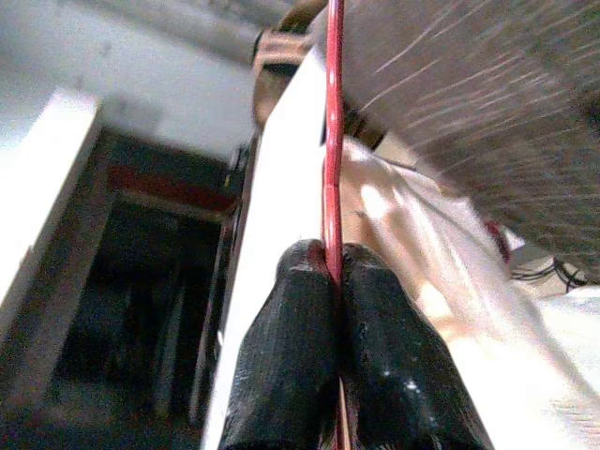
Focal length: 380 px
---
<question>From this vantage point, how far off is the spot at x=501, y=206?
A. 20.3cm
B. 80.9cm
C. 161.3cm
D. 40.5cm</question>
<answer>D</answer>
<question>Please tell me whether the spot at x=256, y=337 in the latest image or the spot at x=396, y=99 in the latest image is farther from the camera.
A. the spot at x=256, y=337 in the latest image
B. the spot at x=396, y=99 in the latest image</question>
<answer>B</answer>
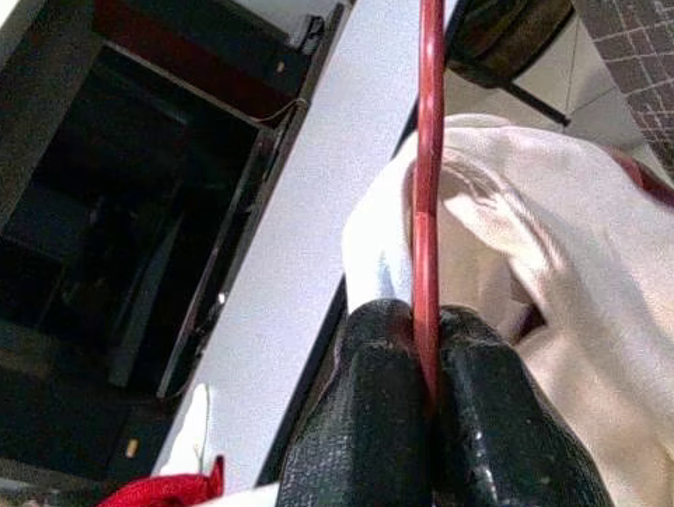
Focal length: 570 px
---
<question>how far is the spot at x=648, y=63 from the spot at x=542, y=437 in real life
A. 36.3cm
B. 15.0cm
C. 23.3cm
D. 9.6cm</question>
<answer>A</answer>
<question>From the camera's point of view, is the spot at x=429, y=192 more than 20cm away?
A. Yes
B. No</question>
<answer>B</answer>
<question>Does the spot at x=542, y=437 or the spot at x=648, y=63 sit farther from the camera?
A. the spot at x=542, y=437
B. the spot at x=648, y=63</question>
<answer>B</answer>
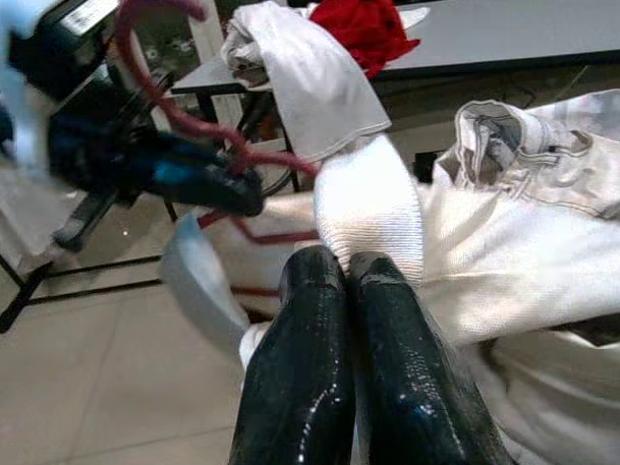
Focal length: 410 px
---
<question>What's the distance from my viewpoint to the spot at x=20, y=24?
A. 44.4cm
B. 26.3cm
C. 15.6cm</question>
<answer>C</answer>
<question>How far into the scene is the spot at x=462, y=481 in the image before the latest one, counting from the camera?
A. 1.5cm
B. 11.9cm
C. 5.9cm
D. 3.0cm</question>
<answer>C</answer>
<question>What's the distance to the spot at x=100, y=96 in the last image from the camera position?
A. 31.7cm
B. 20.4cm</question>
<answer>B</answer>
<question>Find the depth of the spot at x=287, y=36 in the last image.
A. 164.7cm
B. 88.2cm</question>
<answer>B</answer>
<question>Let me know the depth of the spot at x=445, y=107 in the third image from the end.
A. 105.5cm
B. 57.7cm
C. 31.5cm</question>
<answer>C</answer>
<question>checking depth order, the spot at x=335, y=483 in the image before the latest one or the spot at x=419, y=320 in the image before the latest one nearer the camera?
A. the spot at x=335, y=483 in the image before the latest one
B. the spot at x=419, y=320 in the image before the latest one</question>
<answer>A</answer>
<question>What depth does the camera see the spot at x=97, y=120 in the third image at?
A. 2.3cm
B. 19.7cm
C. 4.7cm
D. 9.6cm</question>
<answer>B</answer>
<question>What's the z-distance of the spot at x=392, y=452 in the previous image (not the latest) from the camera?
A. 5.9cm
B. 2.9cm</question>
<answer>A</answer>
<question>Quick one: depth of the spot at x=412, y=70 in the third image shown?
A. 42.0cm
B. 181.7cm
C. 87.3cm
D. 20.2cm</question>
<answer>C</answer>
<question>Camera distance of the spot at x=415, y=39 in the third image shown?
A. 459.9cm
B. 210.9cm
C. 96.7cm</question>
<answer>C</answer>
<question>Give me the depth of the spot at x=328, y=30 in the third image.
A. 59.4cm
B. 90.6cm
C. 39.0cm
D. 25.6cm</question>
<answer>B</answer>
